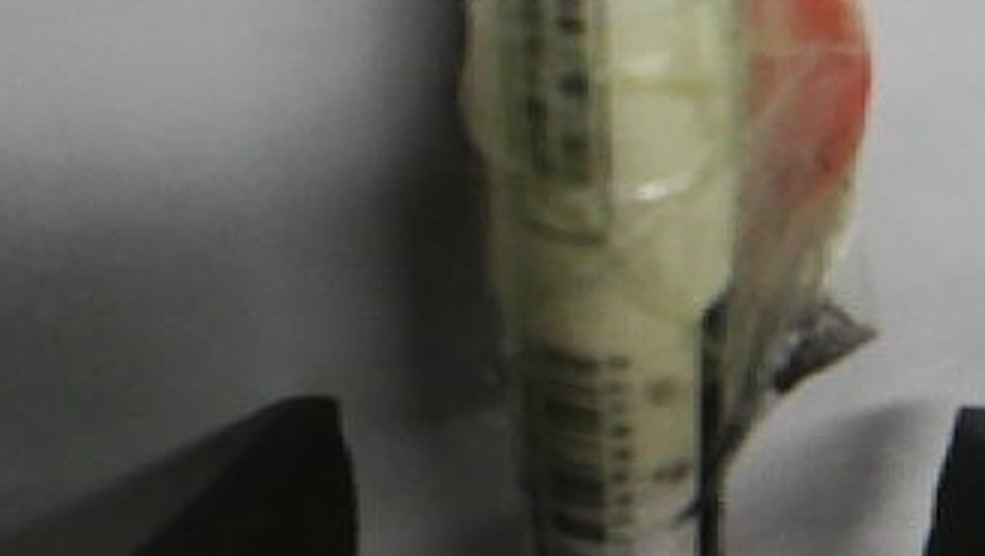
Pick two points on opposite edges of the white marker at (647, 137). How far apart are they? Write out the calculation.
Physical size: about 1.7 cm
Edges: (479, 138), (743, 137)
Size in the image = sqrt((743 - 479)^2 + (138 - 137)^2) = 264 px
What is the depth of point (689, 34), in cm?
8.6
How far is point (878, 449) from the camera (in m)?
0.135
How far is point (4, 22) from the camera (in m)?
0.102
